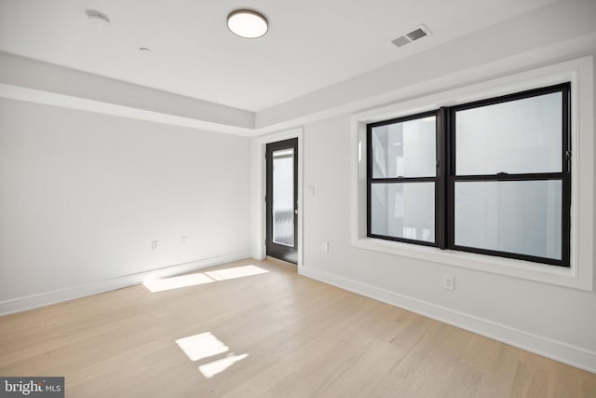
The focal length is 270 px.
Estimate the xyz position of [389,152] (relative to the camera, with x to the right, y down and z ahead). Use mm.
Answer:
(1163, -590, 3379)

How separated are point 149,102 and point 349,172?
8.98ft

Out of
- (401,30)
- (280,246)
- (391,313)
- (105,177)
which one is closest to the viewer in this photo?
(401,30)

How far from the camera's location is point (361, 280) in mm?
3389

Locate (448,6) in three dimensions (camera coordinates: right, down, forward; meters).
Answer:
(1.12, -1.43, 1.99)

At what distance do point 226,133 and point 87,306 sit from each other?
3129 mm

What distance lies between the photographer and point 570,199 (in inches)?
83.4

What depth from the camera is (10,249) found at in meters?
2.91

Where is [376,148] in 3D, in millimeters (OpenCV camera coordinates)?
(1033, -660, 3498)

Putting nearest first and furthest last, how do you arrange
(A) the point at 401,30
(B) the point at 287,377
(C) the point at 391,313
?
1. (B) the point at 287,377
2. (A) the point at 401,30
3. (C) the point at 391,313

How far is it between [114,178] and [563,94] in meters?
4.83

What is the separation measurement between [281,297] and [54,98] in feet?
11.2

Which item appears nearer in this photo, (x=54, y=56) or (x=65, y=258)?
(x=54, y=56)

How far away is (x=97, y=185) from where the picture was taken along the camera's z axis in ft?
11.2

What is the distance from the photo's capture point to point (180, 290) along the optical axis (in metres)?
3.53

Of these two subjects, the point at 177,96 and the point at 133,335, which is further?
the point at 177,96

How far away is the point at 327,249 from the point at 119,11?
329 centimetres

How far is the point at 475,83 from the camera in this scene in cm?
246

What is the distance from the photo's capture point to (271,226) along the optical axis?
16.1 ft

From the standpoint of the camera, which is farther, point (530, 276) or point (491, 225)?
point (491, 225)

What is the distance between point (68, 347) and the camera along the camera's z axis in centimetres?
228

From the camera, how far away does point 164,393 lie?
1749mm

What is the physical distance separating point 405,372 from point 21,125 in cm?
446
